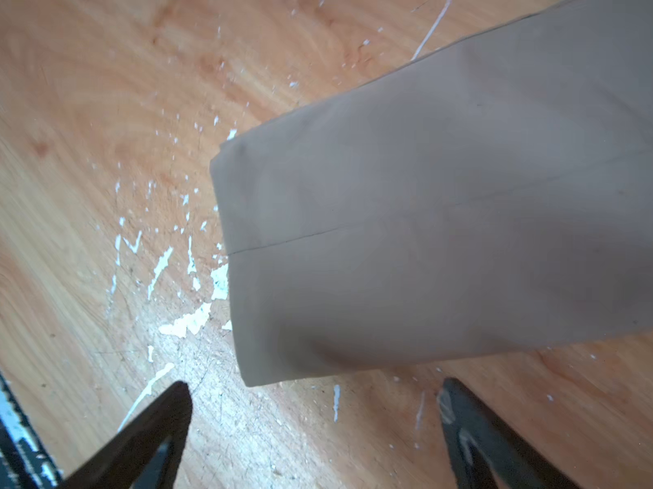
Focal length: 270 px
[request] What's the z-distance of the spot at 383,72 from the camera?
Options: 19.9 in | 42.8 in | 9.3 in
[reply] 9.3 in
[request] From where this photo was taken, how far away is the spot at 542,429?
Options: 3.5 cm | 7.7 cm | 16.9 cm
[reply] 16.9 cm
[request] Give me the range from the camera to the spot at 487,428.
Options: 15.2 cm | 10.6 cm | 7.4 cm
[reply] 7.4 cm
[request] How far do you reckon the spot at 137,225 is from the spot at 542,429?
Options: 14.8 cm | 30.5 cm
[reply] 30.5 cm
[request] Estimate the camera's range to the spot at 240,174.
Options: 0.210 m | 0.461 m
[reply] 0.210 m
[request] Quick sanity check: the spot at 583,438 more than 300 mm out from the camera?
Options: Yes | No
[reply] No
